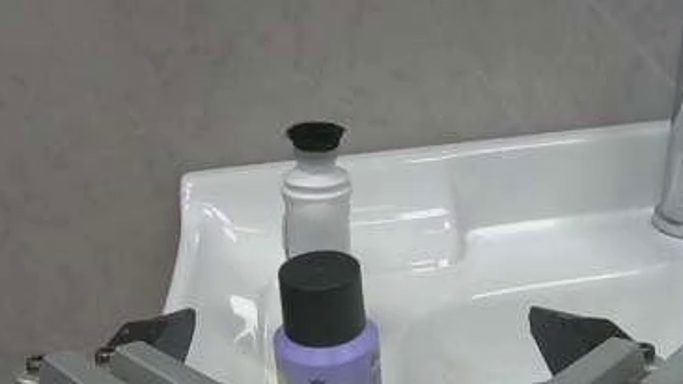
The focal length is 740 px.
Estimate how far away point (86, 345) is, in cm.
63.6
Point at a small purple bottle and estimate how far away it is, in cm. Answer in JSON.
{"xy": [325, 342], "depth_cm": 29.5}
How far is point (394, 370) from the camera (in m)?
0.444
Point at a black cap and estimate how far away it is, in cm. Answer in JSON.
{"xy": [320, 280], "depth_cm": 29.9}
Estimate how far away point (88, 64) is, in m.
0.567
